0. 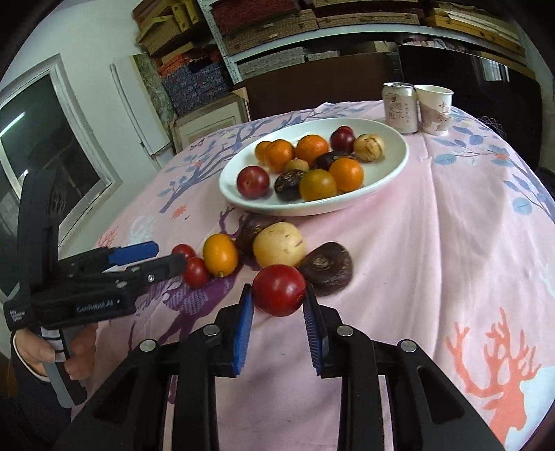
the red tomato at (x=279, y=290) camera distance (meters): 0.107
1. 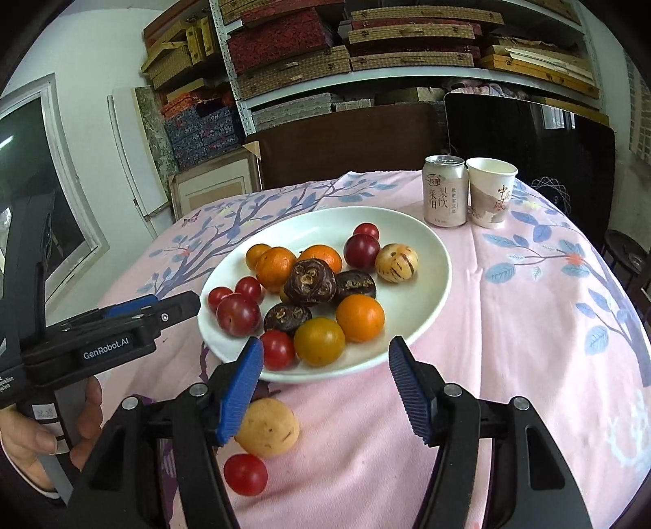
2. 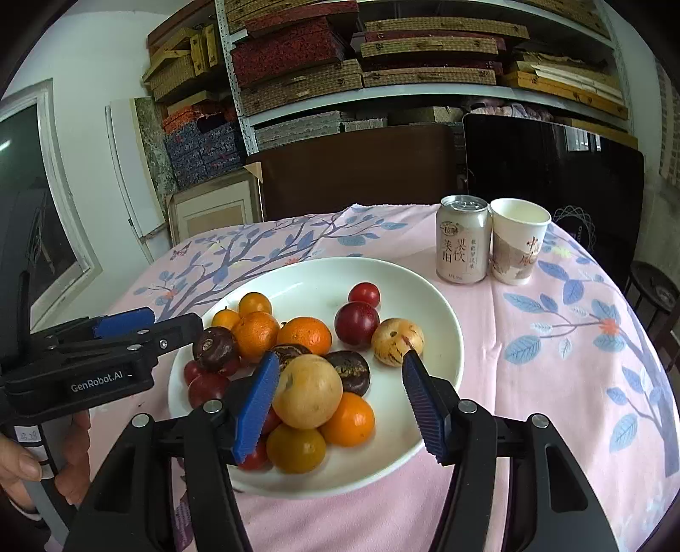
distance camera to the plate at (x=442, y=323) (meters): 0.202
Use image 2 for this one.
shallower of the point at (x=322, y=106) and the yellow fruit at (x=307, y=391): yellow fruit at (x=307, y=391)
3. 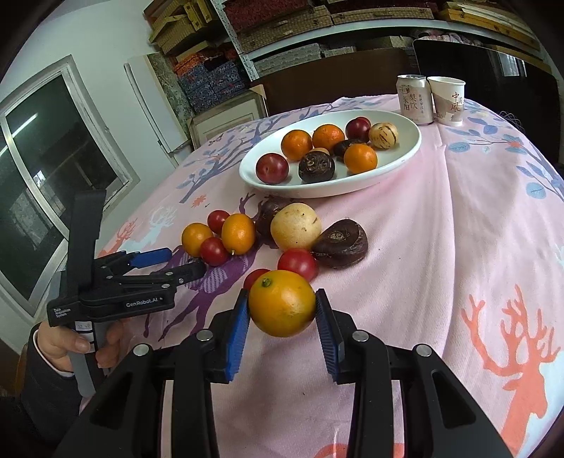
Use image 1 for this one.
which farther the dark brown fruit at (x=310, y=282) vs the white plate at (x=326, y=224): white plate
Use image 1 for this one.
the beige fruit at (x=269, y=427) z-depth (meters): 0.127
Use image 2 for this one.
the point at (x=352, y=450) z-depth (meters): 0.150
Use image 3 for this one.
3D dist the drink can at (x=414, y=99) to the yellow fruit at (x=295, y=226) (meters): 0.319
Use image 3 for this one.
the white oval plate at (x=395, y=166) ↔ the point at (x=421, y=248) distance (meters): 0.081
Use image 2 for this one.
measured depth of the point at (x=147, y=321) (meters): 0.177
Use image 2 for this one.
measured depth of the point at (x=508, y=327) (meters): 0.210
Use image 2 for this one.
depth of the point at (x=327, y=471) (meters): 0.136
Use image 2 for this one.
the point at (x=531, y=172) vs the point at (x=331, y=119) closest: point at (x=531, y=172)
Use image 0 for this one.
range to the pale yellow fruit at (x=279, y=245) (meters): 0.162
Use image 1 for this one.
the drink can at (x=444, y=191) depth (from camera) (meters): 0.276
